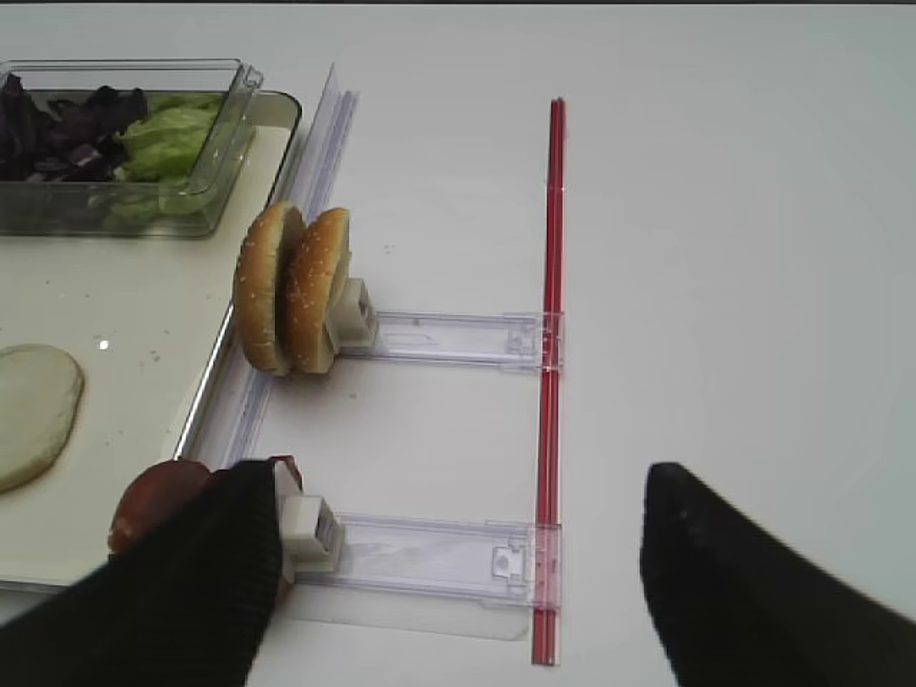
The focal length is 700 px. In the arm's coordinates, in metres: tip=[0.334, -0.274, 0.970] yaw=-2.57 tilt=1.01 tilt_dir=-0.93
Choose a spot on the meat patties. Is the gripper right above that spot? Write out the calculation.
Meat patties: at (158, 501)
Where the gripper would land: below the picture
Error right in the picture ≈ -0.139 m
Error up in the picture ≈ 0.068 m
Picture right, in the arm's axes = (cos(yaw), sin(yaw)) = (cos(-2.57), sin(-2.57)) = (-0.841, -0.541)
Picture up, in the arm's axes = (-sin(yaw), cos(yaw)) = (0.541, -0.841)
Move = error right * picture right + error up * picture up = -0.139 * (-0.841, -0.541) + 0.068 * (0.541, -0.841) = (0.154, 0.018) m
Target = tip + move = (0.334, -0.274) + (0.154, 0.018) = (0.488, -0.256) m
Distance to move = sqrt(0.154^2 + 0.018^2) = 0.155 m
Lined up (within 0.02 m)? 0.155 >= 0.02, so no
